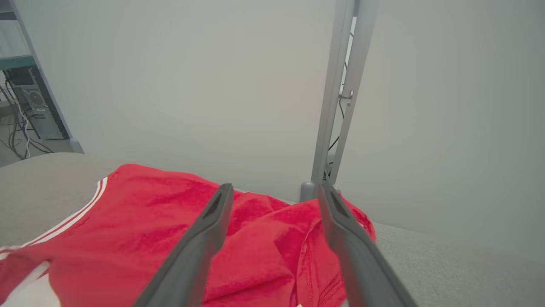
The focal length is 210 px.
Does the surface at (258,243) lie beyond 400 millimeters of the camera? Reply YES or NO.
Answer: NO
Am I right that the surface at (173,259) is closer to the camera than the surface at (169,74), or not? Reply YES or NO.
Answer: YES
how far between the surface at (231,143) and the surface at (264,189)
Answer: 176 millimeters
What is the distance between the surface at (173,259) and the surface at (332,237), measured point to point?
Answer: 57 millimeters
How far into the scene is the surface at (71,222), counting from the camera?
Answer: 277 millimeters
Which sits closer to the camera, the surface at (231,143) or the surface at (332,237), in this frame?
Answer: The surface at (332,237)
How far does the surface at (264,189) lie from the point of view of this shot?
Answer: 675 millimeters
